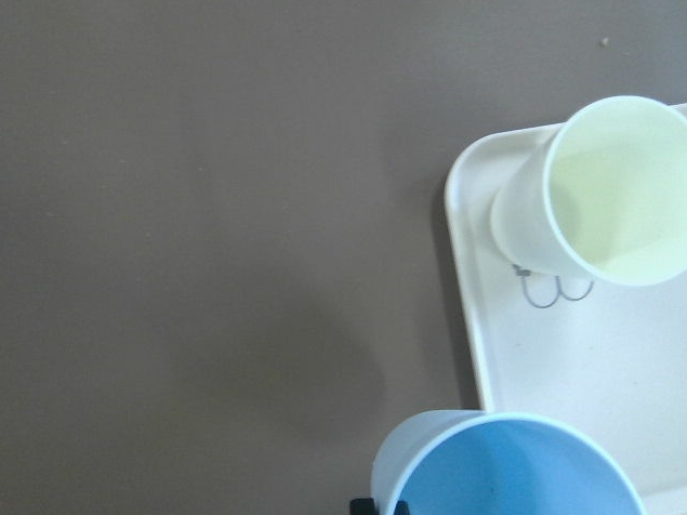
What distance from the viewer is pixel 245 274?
27.0 centimetres

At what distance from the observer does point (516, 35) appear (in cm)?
29.4

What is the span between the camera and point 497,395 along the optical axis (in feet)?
0.896

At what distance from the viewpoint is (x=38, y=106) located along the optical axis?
10.56 inches

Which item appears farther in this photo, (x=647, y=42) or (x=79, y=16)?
(x=647, y=42)

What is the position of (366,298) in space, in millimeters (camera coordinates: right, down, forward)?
(12, 22, 275)

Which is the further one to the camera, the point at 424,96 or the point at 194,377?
the point at 424,96

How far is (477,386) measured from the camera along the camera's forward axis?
0.271 m

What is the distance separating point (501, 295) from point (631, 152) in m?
0.096

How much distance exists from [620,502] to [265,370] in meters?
0.168

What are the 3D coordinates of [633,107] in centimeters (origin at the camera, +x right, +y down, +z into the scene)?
(12.1, -6.3, 21.0)

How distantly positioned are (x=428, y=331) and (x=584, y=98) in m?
0.165

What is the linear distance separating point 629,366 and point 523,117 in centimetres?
15.4

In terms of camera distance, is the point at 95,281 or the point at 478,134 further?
the point at 478,134

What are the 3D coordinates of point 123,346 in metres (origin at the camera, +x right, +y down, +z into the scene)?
(-0.114, 0.047, 0.262)

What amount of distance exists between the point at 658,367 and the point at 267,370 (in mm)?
220

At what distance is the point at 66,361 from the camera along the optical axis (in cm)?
25.9

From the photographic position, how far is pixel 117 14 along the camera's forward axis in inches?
10.86

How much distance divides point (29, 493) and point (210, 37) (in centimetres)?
25.8

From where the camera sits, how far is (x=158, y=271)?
26.7 centimetres

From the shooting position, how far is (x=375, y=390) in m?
0.271
